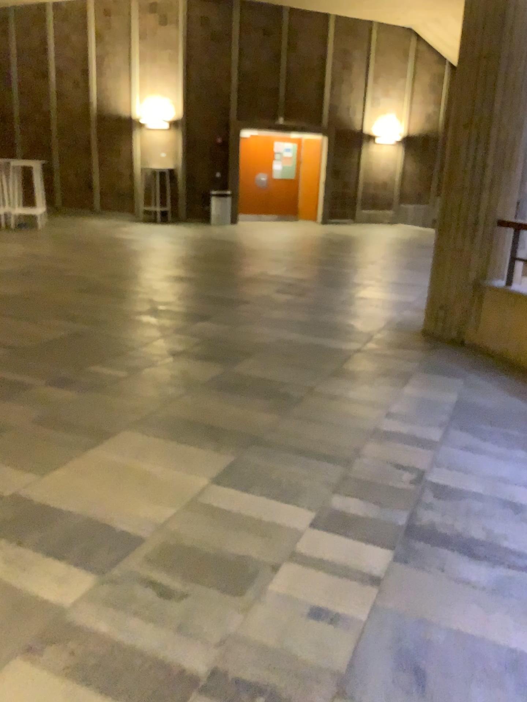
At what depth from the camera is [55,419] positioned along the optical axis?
284 centimetres

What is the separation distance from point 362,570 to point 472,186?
3215 millimetres

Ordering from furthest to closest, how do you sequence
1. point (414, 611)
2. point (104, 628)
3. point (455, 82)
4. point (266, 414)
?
point (455, 82), point (266, 414), point (414, 611), point (104, 628)

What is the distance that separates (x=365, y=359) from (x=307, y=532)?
2026mm

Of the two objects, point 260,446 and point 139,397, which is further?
point 139,397

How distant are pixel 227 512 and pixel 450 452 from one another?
111 cm

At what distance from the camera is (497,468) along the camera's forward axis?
99.1 inches

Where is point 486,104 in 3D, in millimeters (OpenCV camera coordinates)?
(1524, -1633, 4023)

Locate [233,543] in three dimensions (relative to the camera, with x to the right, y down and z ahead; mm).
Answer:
(-96, 657, 1939)

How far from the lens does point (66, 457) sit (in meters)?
2.48

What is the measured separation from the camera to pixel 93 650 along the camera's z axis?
4.88 feet

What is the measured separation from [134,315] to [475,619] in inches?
144

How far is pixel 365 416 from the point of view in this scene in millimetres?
2998

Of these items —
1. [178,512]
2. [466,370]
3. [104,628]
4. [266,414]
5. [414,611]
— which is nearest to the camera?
[104,628]

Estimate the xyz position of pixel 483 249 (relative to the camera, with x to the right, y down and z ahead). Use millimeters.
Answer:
(1588, -675, 4242)

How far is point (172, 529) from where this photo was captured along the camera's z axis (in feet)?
6.56

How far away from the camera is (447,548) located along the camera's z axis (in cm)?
195

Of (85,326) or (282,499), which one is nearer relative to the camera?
(282,499)

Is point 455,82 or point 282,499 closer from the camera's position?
point 282,499

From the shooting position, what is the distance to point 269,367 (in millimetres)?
3678

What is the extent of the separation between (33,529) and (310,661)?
1024 millimetres

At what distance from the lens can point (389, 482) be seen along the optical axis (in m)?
2.36

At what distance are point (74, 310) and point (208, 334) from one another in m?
1.31
